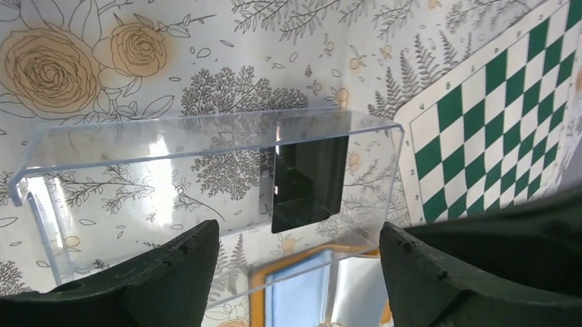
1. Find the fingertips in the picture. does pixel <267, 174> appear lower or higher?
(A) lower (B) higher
B
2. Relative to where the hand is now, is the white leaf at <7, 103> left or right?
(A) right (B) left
B
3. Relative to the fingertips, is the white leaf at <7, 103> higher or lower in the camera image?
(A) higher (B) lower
A
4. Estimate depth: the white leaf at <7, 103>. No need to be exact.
6 in
